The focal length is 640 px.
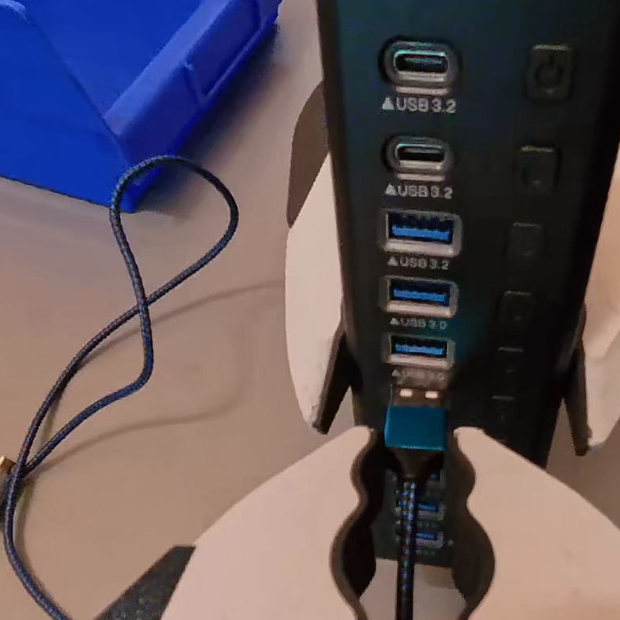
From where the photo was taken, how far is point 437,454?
0.424 feet

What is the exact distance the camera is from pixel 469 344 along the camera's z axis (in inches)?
5.32

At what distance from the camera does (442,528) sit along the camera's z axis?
0.155 m

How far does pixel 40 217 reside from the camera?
38.1 cm

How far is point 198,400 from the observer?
0.970 feet

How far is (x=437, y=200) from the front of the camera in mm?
122

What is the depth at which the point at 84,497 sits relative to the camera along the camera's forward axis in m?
0.269

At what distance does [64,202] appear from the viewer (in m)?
0.388
